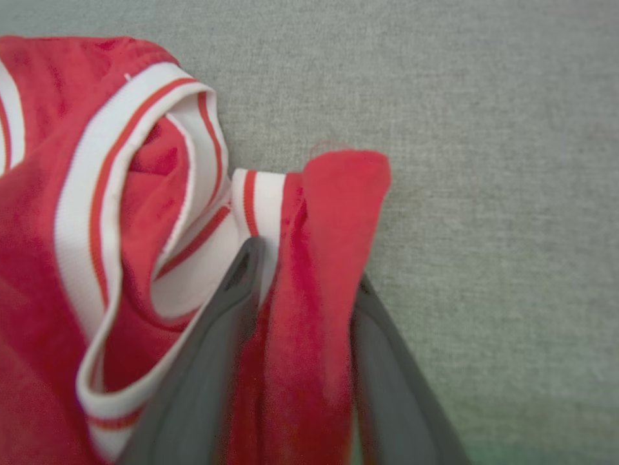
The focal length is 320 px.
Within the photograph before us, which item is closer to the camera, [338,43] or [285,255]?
[285,255]

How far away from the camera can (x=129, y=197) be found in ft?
0.312

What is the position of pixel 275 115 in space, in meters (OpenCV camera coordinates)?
(-0.013, -0.046, 0.122)

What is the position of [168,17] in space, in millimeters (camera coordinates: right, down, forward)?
(-69, -106, 149)

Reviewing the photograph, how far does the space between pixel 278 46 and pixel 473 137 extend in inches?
3.43

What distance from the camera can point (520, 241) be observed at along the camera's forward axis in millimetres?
97

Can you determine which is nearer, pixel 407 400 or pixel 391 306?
pixel 407 400

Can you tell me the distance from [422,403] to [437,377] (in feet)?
0.108

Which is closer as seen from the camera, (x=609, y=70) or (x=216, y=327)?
(x=216, y=327)

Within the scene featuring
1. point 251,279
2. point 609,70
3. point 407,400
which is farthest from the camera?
point 609,70

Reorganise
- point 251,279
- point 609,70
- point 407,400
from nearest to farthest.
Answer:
1. point 407,400
2. point 251,279
3. point 609,70

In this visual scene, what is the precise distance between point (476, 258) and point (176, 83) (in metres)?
0.115

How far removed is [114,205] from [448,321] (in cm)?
10.5

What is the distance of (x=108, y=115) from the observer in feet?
0.327

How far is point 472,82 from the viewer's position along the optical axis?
0.375 feet

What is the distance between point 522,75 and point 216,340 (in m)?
0.134

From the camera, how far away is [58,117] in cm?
11.1

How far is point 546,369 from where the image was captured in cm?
8.8

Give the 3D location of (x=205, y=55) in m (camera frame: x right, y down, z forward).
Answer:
(-0.046, -0.079, 0.136)

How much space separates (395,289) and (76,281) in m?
0.096

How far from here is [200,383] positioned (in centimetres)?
6.4

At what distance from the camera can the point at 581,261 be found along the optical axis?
0.094m

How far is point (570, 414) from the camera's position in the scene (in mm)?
85
